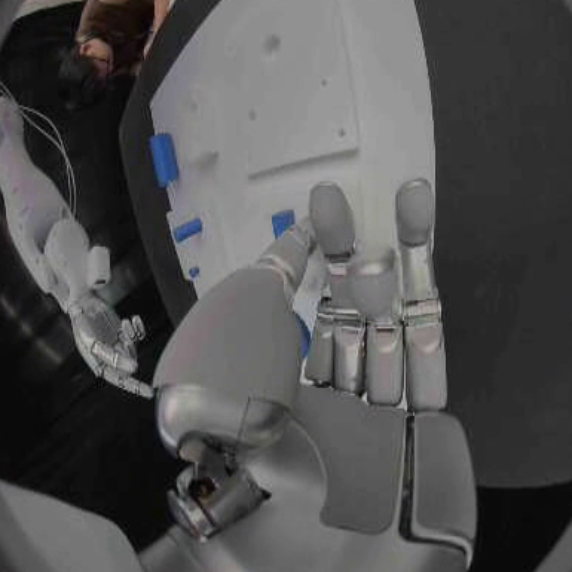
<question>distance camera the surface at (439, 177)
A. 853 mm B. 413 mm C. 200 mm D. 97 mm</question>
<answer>D</answer>
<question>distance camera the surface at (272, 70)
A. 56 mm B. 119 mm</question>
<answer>B</answer>
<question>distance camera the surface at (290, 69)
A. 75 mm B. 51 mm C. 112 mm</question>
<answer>C</answer>
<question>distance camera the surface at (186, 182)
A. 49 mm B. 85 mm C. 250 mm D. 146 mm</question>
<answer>C</answer>
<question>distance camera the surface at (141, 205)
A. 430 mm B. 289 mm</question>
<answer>A</answer>
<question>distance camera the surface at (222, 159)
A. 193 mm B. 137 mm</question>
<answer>A</answer>
